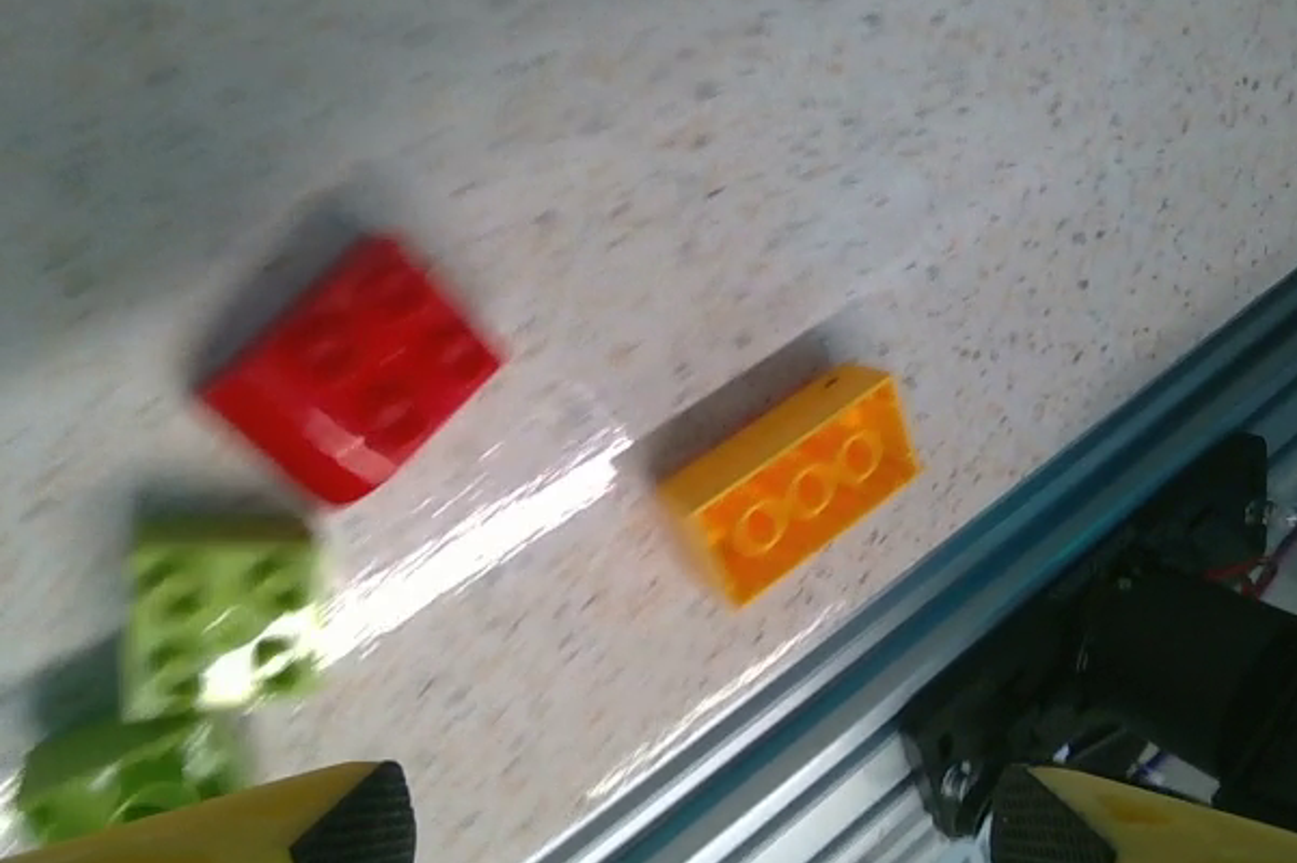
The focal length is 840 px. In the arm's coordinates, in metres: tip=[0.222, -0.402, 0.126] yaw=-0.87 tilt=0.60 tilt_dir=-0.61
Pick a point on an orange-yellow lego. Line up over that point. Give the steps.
Orange-yellow lego: at (756, 505)
Going straight down, the gripper lands at: (421, 519)
Error right in the image ~ 0.073 m
Error up in the image ~ -0.004 m
Image right, in the arm's axes = (cos(yaw), sin(yaw)) = (cos(-0.87), sin(-0.87)) = (0.645, -0.764)
Image up, in the arm's axes = (-sin(yaw), cos(yaw)) = (0.764, 0.645)
Move = error right * image right + error up * image up = 0.073 * (0.645, -0.764) + (-0.004) * (0.764, 0.645) = (0.044, -0.058) m
Goal = tip + move = (0.222, -0.402) + (0.044, -0.058) = (0.266, -0.460) m
Length of the move = sqrt(0.044**2 + (-0.058)**2) = 0.073 m
Lined up to begin with (within 0.02 m)? 0.073 >= 0.02, so no
